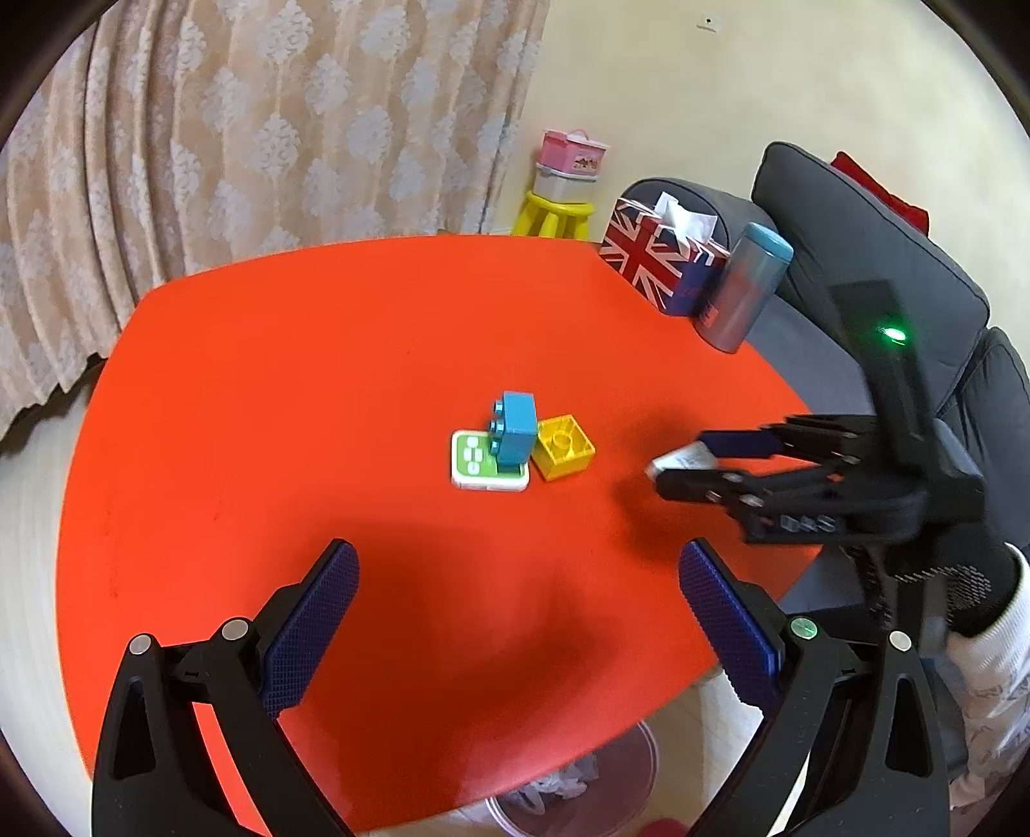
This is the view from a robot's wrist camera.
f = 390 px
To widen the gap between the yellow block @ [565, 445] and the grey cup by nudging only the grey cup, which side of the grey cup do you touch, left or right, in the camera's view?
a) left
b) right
a
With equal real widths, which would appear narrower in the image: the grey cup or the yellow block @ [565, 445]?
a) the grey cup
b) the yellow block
a
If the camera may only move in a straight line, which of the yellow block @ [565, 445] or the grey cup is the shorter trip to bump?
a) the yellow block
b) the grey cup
a
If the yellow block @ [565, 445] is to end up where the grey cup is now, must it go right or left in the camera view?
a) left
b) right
b
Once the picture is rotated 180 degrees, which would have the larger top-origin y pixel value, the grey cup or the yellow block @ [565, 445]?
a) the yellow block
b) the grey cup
b
